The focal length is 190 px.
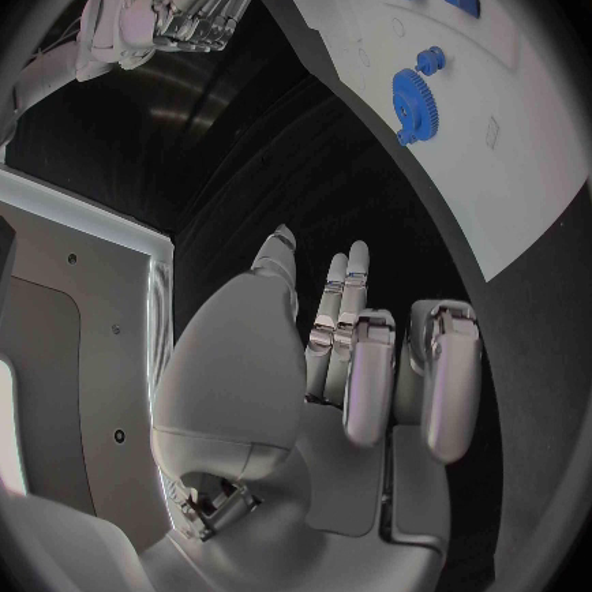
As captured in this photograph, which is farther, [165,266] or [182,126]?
[165,266]

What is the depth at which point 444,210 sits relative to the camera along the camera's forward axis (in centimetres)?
18.5

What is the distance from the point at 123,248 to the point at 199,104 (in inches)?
39.34

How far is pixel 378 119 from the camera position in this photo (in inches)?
9.50

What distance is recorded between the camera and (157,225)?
1224 mm

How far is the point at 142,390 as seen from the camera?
0.870 m

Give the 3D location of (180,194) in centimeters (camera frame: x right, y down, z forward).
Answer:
(-90.1, -64.4, 117.2)

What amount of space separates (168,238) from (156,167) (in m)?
0.498

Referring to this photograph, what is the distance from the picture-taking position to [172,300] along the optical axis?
1.164 m

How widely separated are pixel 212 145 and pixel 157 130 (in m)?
0.398

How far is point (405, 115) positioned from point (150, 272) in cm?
155.9

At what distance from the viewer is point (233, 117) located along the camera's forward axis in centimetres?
98.3

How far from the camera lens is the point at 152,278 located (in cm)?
110.3

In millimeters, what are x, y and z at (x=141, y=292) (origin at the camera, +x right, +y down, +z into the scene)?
(-1114, -17, 1024)

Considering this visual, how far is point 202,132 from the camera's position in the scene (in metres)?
0.954

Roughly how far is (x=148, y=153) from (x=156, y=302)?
85.4 centimetres

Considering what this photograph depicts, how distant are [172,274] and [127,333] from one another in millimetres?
509

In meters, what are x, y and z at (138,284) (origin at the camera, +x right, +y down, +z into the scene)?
(-1.140, -0.065, 1.018)

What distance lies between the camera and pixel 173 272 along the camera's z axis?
4.056 feet
